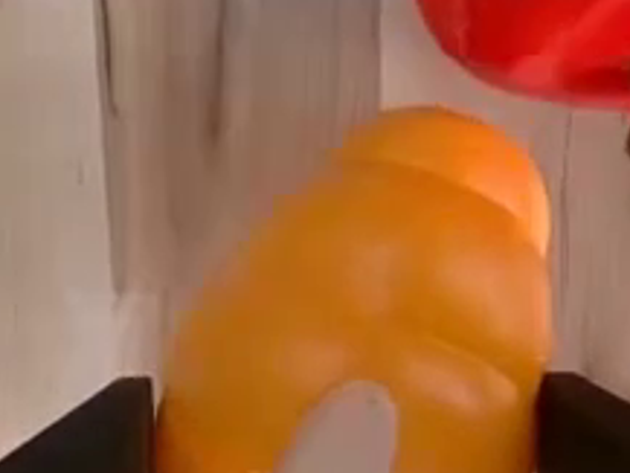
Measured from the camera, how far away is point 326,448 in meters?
0.088

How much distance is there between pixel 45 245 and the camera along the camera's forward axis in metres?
0.155

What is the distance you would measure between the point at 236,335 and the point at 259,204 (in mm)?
55

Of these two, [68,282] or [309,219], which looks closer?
[309,219]

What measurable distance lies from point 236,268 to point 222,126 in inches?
1.94

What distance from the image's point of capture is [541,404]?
101 mm

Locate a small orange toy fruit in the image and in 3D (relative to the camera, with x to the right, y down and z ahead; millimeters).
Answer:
(355, 396), at (4, 15, 88)

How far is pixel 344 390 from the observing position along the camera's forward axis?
8.8 cm

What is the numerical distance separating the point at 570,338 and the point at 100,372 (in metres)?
0.077

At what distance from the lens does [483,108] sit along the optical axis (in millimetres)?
140

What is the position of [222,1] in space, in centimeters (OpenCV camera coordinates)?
(-1.4, -3.5, 14.1)

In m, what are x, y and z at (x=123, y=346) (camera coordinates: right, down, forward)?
(-0.032, 0.019, 0.158)

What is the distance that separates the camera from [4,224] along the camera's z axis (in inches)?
6.10

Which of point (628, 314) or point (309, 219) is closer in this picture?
point (309, 219)

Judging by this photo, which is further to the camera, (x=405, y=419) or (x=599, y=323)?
(x=599, y=323)

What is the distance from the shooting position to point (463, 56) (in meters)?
0.105

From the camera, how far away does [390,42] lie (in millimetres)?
139

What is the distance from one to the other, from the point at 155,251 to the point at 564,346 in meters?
0.066
